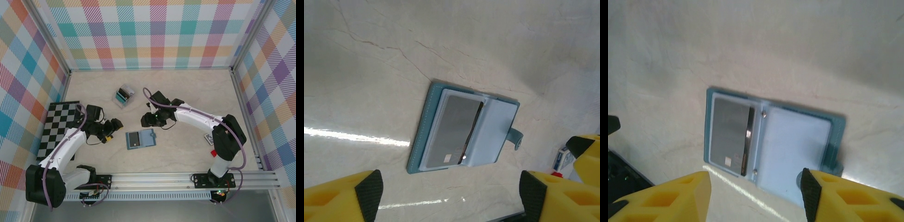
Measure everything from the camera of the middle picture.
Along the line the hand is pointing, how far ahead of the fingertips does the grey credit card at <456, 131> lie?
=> Roughly 110 mm.
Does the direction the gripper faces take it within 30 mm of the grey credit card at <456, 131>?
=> Nope.
